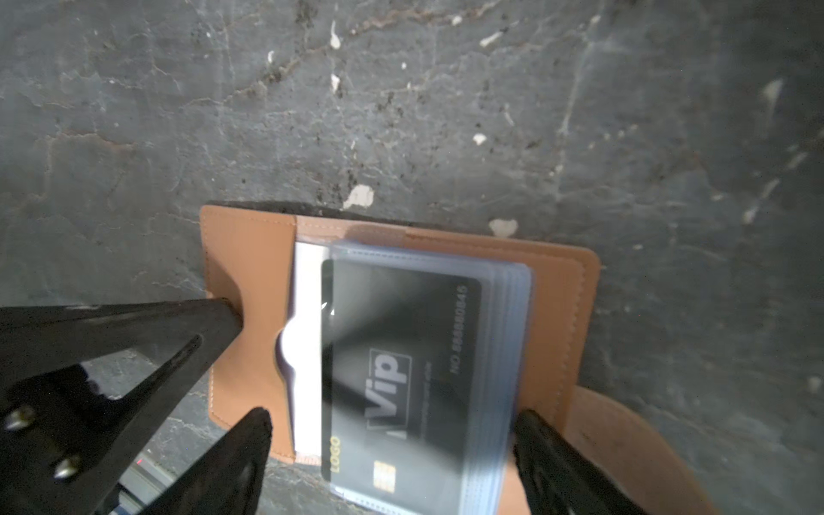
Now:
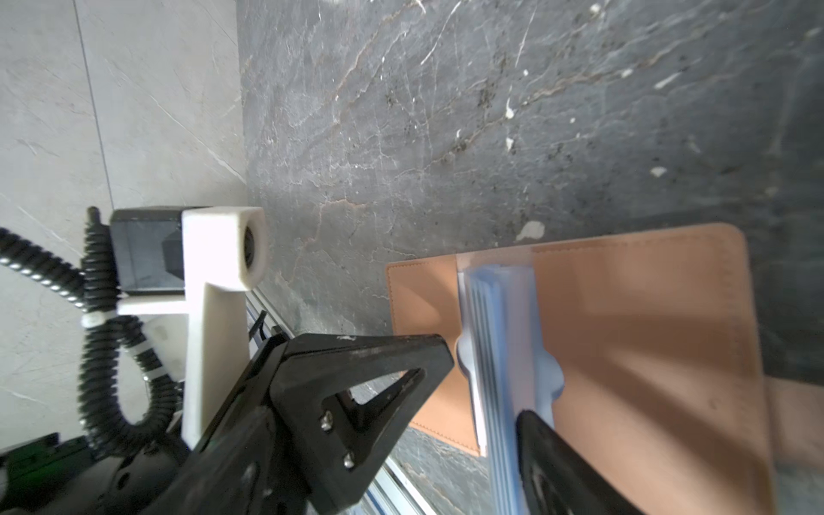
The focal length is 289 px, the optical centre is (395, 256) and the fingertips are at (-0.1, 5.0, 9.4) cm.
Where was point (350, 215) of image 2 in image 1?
[107, 161]
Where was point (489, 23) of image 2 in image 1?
out of view
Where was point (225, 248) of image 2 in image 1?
out of view
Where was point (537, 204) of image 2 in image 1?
[366, 165]
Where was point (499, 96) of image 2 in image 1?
[322, 15]
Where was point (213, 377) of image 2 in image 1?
out of view
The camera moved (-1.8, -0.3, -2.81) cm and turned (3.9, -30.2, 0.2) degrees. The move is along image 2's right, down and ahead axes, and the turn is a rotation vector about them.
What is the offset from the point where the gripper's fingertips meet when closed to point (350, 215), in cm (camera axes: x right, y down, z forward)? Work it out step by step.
Same point in image 1: (107, 161)
Lens distortion: small
With the camera's turn undone = (107, 161) rotated by (-3.9, 30.2, -0.2) degrees = (321, 205)
Disparity in x = 321 - 350 = -29 px
Pixels from centre = 321 - 395 = -74 px
Depth = (focal length · move right - pixels from centre · move ahead) / disparity = (289 · (-1.8) - (-74) · (-2.81)) / (-29) = (-520.2 - 207.94) / (-29) = -728.14 / (-29) = 25.1 cm
Right of the camera ≈ -3.8 cm
Down from the camera ≈ -3.3 cm
Offset = (right, down, depth) - fingertips = (-3.8, -3.3, 25.1) - (-0.1, 5.0, 9.4) = (-3.7, -8.3, 15.7) cm
Between the fingers? no
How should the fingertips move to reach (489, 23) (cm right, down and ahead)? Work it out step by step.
Same point in image 1: out of view, so can't triangulate
Estimated depth ≈ 13.2 cm
Right of the camera ≈ 4.4 cm
Down from the camera ≈ -10.0 cm
Offset = (right, down, depth) - fingertips = (4.4, -10.0, 13.2) - (-0.1, 5.0, 9.4) = (4.5, -15.0, 3.8) cm
Between the fingers? no
